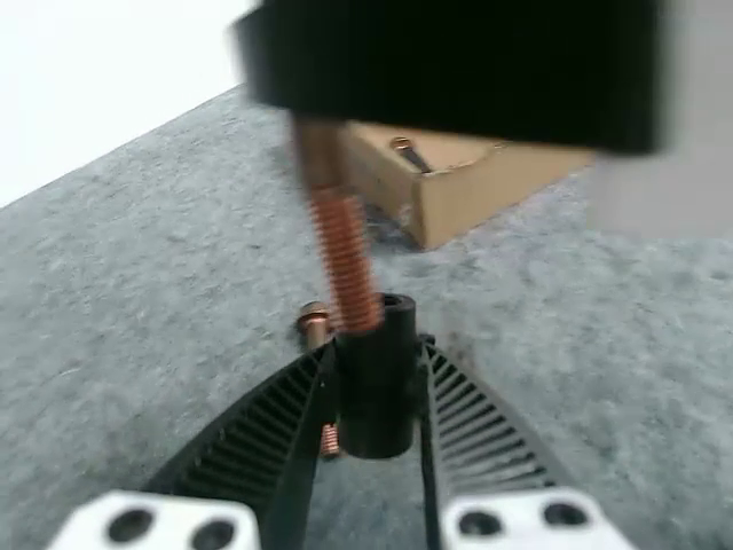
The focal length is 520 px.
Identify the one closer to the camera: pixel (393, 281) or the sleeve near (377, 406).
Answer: sleeve near (377, 406)
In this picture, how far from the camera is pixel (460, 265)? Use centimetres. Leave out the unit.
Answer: 26.7
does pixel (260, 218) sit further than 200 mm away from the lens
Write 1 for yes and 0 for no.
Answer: 1
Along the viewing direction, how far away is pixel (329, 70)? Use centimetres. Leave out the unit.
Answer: 6.6
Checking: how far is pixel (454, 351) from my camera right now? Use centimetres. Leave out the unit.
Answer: 23.0
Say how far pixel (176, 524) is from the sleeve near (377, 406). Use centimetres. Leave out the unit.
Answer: 6.0
